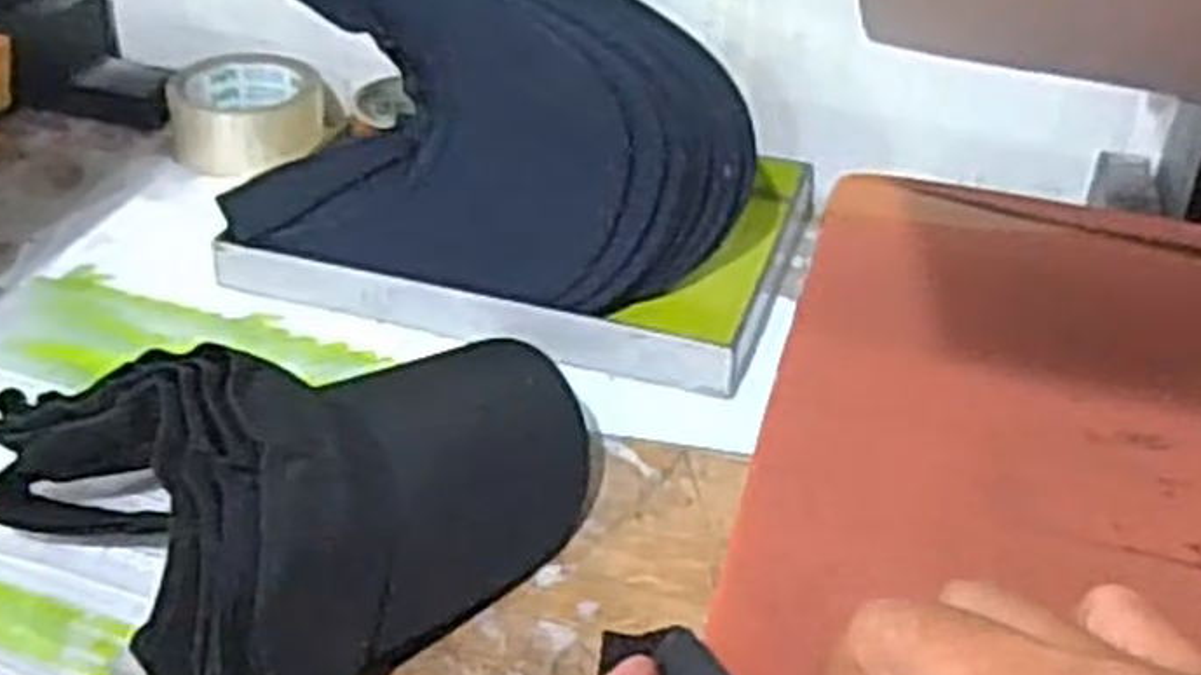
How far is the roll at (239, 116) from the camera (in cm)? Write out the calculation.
Edge pixels: (167, 112), (333, 112)
Physical size: about 11.3 cm
Size in pixels = 333 - 167 = 166 px
Focal length: about 1390 px
Depth = focal length * physical size / size in pixels = 1390 * 11.3 / 166 = 94.6 cm
